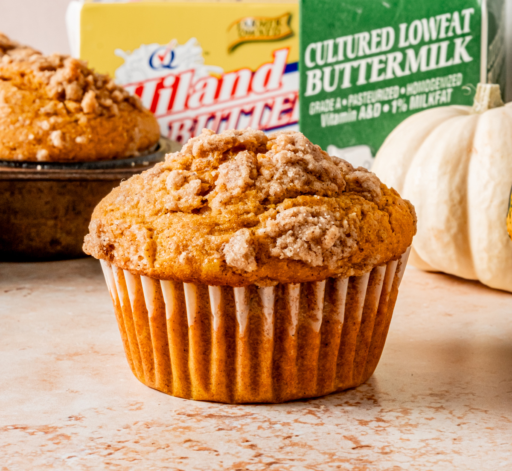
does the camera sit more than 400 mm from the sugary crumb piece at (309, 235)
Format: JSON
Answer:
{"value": false}
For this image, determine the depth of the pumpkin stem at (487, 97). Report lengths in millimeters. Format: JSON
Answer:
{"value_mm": 369}
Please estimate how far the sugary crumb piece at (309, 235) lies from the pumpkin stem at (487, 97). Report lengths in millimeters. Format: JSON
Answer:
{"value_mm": 152}
